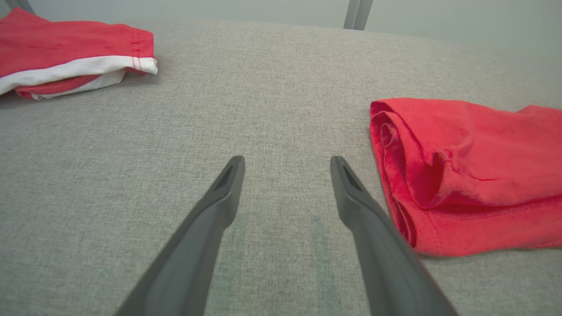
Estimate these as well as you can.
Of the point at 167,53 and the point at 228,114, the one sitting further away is the point at 167,53.
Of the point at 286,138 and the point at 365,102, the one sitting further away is the point at 365,102.
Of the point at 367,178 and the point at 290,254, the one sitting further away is the point at 367,178.
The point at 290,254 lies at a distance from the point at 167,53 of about 246 mm.
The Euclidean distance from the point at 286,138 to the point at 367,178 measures 65 mm.
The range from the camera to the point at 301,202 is 138 mm.
